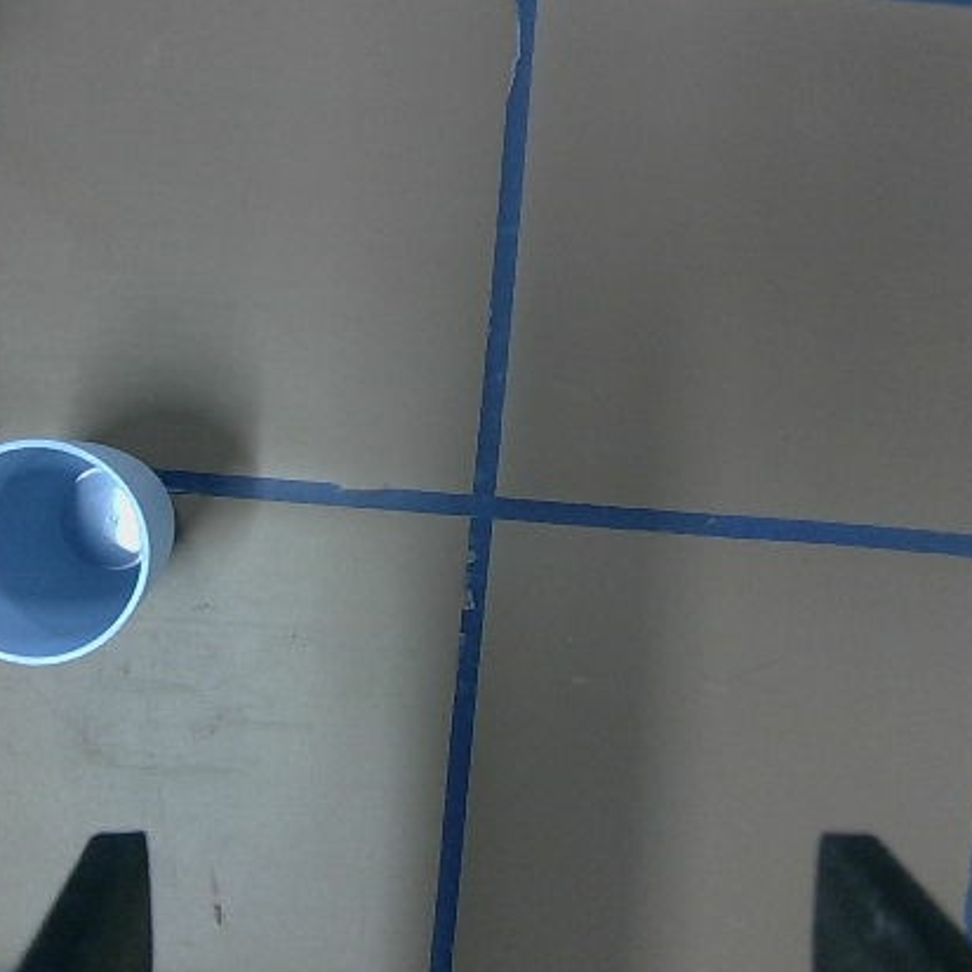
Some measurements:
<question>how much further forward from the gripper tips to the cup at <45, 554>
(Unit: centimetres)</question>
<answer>30.7</answer>
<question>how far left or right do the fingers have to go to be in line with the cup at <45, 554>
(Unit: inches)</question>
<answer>left by 6.4</answer>
